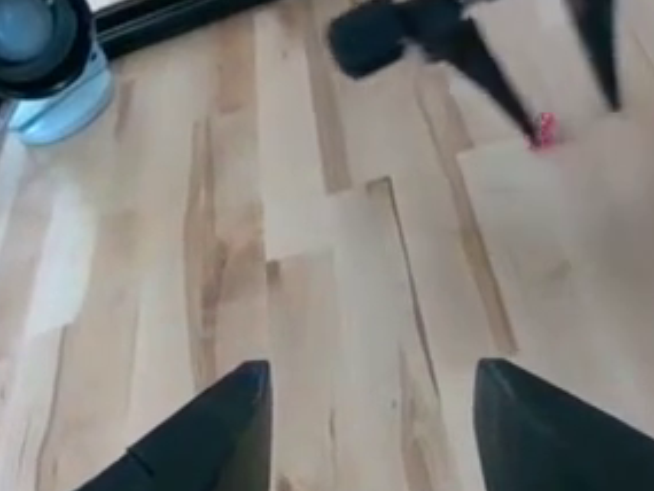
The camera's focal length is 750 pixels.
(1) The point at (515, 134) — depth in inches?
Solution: About 18.5 inches.
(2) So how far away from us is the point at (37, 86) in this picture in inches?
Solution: About 23.3 inches.
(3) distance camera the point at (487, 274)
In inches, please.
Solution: About 16.0 inches.
